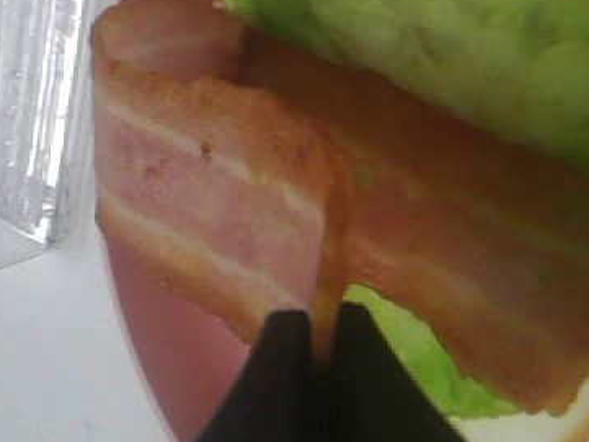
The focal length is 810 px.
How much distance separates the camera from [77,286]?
296 mm

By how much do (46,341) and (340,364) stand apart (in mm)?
234

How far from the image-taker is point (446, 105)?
16.0cm

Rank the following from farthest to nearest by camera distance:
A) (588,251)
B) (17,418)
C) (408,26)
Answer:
(17,418) → (408,26) → (588,251)

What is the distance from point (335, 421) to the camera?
0.332 feet

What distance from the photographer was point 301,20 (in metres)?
0.182

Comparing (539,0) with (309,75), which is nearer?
(539,0)

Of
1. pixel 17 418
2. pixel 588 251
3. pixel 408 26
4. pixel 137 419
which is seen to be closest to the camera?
pixel 588 251

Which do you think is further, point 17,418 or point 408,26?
point 17,418

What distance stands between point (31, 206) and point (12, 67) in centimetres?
5.3

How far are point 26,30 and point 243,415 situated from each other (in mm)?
246

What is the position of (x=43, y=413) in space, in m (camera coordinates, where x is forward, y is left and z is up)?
(0.319, 0.095, -0.072)

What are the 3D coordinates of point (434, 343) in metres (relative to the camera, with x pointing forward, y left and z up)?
(0.170, -0.029, -0.025)

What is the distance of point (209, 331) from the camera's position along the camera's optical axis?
233 mm

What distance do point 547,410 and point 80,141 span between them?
19.3 cm

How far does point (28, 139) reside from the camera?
1.001 feet

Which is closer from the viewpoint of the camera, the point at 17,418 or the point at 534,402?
the point at 534,402

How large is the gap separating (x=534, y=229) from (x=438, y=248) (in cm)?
2.1

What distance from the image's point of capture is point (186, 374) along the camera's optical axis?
0.750ft

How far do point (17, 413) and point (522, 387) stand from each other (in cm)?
24.0

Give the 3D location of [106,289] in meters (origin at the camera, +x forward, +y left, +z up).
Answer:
(0.285, 0.065, -0.023)

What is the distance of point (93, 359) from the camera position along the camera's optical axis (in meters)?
0.294

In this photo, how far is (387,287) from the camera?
0.173 meters
